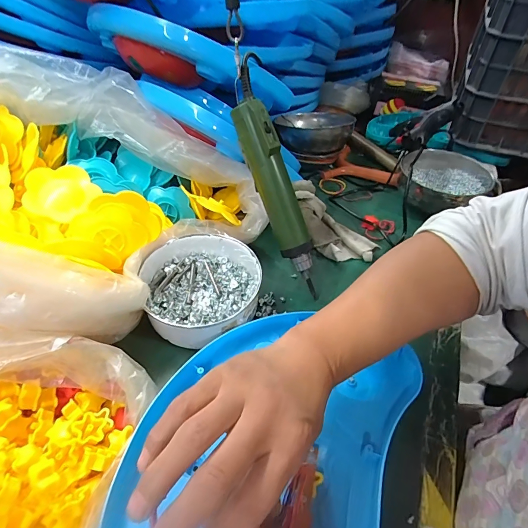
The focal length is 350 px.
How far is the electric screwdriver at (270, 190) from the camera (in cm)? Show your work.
Opposite edges: (246, 53), (315, 298)
Physical size parallel to the image plane ≈ 31.2 cm
Size in the image = √((315 − 246)² + (298 − 53)²) = 255 px
Distance from the camera = focal length × physical size ÷ size in the image = 350 × 31.2 ÷ 255 = 42.8 cm
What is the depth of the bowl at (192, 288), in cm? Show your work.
Opposite edges: (138, 276), (261, 276)
Physical size parallel to the image plane ≈ 14.9 cm
Size in the image = 261 − 138 = 123 px
Distance from the camera = focal length × physical size ÷ size in the image = 350 × 14.9 ÷ 123 = 42.4 cm
